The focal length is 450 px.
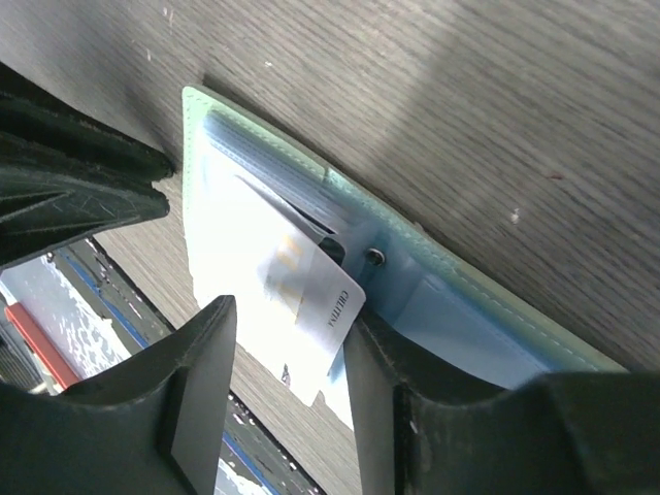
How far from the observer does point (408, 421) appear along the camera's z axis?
6.2cm

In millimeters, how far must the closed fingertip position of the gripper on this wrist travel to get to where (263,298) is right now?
11

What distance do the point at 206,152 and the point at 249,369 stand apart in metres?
0.14

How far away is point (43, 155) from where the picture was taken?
0.469 ft

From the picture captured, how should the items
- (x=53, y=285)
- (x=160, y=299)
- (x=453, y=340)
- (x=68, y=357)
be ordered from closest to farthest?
1. (x=453, y=340)
2. (x=160, y=299)
3. (x=53, y=285)
4. (x=68, y=357)

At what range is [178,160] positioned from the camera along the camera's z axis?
179 millimetres

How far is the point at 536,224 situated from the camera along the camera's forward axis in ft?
0.33

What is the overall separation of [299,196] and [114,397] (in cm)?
7.8

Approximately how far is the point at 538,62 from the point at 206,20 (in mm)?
95

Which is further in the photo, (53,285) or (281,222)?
(53,285)

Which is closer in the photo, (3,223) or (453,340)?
(453,340)

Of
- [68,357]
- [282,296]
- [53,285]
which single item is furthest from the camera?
[68,357]

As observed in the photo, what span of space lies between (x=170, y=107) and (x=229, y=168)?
0.05m

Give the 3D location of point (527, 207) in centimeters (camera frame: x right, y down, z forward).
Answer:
(4.3, -0.9, 10.0)

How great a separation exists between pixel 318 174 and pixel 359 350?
0.05m

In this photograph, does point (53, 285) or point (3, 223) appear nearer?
point (3, 223)

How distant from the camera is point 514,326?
10.9 centimetres

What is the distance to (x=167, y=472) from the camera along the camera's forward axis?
6.7 cm

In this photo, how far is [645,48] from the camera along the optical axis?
0.247 feet

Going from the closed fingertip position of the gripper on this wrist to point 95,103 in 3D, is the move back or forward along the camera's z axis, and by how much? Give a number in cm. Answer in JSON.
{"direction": "forward", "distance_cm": 5.4}

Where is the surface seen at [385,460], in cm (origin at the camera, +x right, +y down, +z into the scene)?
(1.0, 3.7, 7.8)

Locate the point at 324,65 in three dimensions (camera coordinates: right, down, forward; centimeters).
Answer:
(-0.2, -4.6, 11.4)

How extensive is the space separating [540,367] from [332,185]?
6.9 cm

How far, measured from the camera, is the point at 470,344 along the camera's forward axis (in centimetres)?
11.6

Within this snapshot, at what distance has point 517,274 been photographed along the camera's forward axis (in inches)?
4.31

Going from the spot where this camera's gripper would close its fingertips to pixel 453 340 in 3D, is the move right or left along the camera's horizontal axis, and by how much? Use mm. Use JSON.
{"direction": "right", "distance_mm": 47}

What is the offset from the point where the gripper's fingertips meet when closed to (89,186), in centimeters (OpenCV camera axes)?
(-7.1, -4.2, 0.4)
